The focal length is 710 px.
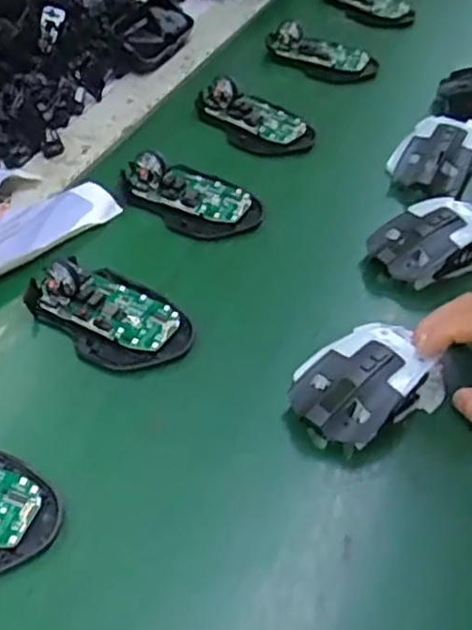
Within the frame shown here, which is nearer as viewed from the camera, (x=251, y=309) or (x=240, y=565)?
(x=240, y=565)

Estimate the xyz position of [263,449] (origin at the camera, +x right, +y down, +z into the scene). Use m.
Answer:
(0.016, 0.079, 0.412)

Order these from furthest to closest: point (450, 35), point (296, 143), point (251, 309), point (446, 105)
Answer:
point (450, 35)
point (446, 105)
point (296, 143)
point (251, 309)

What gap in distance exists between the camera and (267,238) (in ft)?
1.828

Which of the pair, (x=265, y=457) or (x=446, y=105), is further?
(x=446, y=105)

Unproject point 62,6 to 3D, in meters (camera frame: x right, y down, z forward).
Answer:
(-0.175, -0.307, 0.743)

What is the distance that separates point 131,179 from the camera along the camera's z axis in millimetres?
574

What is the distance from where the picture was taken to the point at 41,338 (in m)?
0.454

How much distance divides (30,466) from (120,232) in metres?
0.221

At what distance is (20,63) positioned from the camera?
68.3cm

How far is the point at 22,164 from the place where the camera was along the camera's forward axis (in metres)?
0.594

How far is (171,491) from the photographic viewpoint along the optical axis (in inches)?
14.67

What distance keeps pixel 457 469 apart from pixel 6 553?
0.257 meters

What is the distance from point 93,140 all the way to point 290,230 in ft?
0.637

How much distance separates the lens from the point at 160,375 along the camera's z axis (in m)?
0.436

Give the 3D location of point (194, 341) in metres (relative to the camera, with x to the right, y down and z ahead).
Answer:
(-0.027, 0.018, 0.463)

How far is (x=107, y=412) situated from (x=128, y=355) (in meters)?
0.048

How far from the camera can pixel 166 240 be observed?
539 mm

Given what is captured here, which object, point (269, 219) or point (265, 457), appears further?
point (269, 219)

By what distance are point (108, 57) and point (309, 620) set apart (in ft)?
1.903

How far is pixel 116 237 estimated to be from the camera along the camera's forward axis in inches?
21.11

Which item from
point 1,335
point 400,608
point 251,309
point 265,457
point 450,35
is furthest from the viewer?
point 450,35

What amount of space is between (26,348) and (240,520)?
0.599ft
